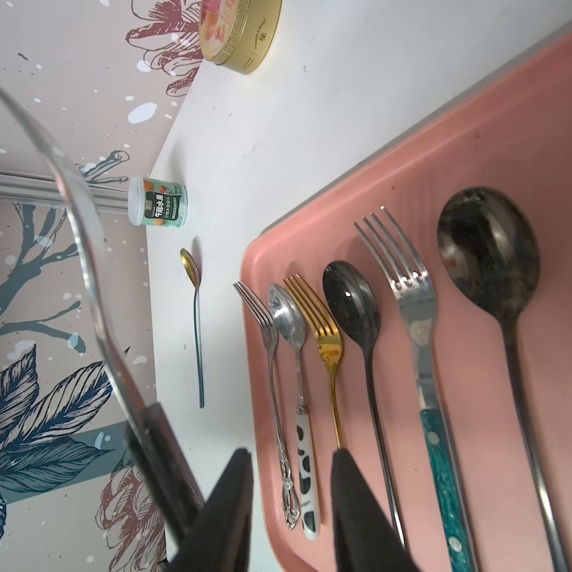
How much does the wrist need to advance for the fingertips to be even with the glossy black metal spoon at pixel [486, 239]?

Still 6.7 cm.

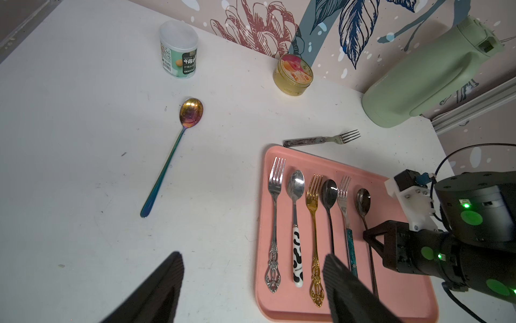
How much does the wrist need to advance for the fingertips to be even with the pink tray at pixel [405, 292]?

Still 14.1 cm.

